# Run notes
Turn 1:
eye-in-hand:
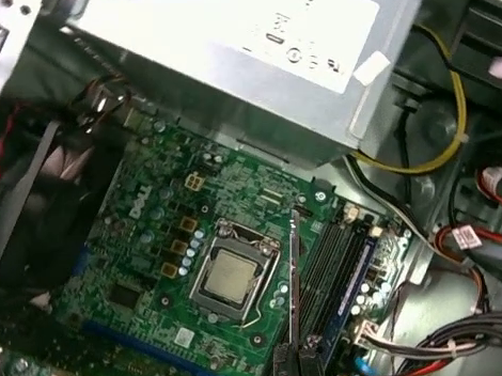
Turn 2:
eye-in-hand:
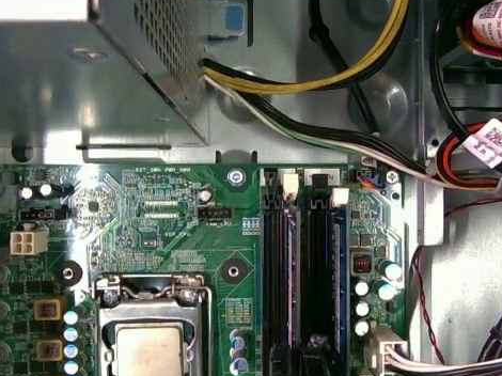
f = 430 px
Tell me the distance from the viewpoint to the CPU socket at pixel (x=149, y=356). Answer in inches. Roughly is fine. 7 inches
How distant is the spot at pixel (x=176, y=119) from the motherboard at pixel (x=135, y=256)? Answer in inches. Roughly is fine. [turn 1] 4 inches
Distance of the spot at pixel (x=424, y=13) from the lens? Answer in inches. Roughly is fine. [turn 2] 8 inches
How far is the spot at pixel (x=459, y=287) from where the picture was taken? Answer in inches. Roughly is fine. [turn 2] 8 inches
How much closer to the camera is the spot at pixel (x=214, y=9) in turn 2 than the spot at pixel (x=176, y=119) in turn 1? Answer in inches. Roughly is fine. 5 inches
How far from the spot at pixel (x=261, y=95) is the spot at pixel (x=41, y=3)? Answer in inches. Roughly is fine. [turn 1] 4 inches
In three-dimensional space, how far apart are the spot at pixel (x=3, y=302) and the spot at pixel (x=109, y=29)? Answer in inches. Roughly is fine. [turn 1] 5 inches
